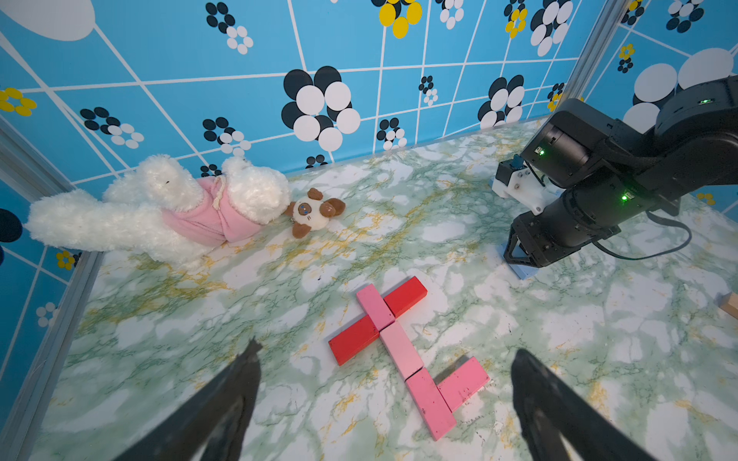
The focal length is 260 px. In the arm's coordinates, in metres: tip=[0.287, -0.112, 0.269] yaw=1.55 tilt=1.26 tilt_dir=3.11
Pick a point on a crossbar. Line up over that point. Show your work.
Crossbar: at (406, 296)
Where the gripper would land: (376, 449)
Offset right in the picture ≈ 0.043 m
Offset up in the picture ≈ 0.160 m
Picture right, in the arm's axes = (cos(yaw), sin(yaw)) = (cos(1.55), sin(1.55)) = (0.021, 1.000)
Picture up, in the arm's axes = (-sin(yaw), cos(yaw)) = (-1.000, 0.021)
Move = offset right · picture right + offset up · picture up = 0.043 · (0.021, 1.000) + 0.160 · (-1.000, 0.021) = (-0.159, 0.046) m
New position = tip + move = (0.287, -0.112) + (-0.159, 0.046) = (0.128, -0.066) m
Distance to move = √((-0.159)² + 0.046²) = 0.166 m
Lined up to begin with (within 0.02 m)? 0.166 ≥ 0.02, so no
